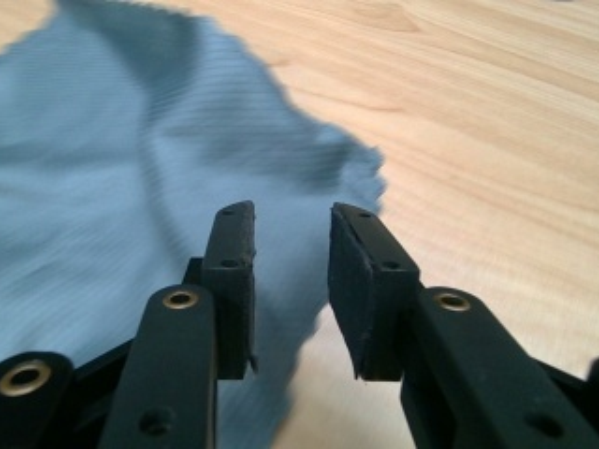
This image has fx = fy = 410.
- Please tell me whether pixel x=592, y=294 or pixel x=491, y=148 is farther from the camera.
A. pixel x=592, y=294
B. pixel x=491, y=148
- B
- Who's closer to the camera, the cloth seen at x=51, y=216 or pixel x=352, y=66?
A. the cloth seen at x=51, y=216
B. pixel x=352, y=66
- A
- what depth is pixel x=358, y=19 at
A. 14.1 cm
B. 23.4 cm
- B
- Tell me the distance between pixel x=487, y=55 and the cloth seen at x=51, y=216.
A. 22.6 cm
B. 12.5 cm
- A
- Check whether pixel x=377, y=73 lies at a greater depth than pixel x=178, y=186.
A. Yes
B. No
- A
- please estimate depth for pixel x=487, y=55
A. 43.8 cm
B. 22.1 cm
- B
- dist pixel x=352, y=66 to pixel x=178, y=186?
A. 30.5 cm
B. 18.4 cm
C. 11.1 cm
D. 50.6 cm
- C
